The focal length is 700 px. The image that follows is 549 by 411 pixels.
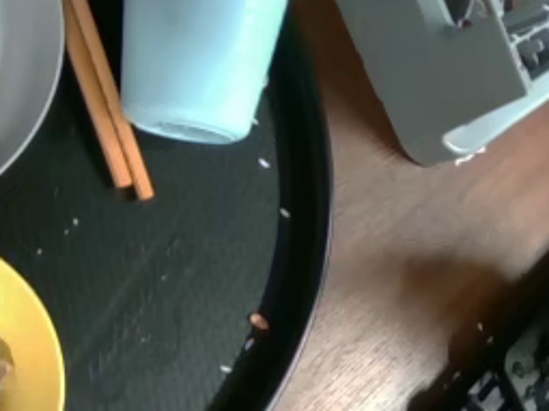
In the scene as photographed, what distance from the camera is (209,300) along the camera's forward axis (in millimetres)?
362

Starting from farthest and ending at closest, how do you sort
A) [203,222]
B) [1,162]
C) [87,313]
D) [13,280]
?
1. [203,222]
2. [87,313]
3. [1,162]
4. [13,280]

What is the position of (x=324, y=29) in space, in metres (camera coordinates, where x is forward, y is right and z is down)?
(0.425, 0.031, -0.107)

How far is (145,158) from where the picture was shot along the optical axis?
35.5 cm

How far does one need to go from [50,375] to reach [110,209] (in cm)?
9.1

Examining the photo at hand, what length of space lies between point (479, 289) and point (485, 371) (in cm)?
5.8

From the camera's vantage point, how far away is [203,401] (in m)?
0.353

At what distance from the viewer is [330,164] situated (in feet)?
1.273

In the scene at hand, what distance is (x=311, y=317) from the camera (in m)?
0.370

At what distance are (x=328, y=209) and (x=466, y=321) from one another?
0.143m

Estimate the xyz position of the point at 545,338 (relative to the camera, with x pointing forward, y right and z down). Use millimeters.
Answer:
(451, 183, 91)

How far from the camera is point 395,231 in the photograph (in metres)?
0.434

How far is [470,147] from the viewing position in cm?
43.0

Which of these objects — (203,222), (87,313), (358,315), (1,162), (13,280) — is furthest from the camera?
(358,315)

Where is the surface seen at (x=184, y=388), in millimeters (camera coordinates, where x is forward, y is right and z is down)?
(349, -43, 89)

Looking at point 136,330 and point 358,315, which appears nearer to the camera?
point 136,330

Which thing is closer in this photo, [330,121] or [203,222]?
[203,222]

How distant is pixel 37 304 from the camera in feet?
0.901

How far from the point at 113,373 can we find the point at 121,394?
0.011 metres

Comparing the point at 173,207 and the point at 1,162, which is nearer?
the point at 1,162

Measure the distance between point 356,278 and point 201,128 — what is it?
14.3 cm

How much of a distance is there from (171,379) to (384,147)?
0.632 feet

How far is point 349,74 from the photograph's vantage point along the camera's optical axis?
0.432 m
